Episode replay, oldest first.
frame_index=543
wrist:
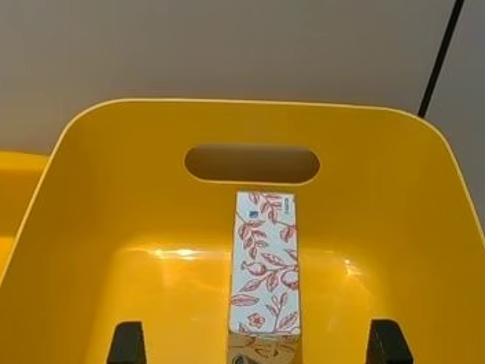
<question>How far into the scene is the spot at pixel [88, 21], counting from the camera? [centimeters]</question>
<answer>28</answer>
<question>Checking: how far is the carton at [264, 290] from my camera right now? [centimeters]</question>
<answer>28</answer>
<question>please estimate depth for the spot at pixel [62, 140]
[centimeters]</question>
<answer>28</answer>
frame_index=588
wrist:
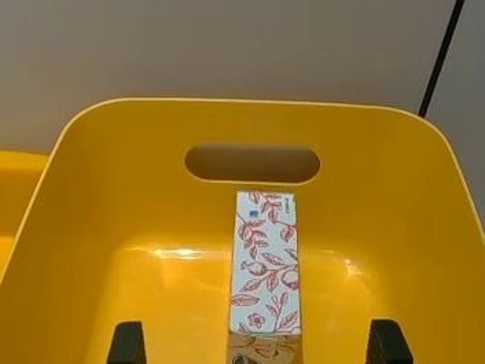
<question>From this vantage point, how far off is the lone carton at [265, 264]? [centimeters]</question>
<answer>29</answer>
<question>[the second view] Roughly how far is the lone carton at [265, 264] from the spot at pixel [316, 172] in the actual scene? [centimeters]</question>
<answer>8</answer>
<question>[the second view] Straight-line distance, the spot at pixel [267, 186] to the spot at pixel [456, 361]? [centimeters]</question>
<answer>15</answer>
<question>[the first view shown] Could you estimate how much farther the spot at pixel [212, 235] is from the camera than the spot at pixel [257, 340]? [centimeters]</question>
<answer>11</answer>
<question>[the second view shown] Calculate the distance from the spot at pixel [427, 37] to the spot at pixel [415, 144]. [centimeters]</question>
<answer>6</answer>
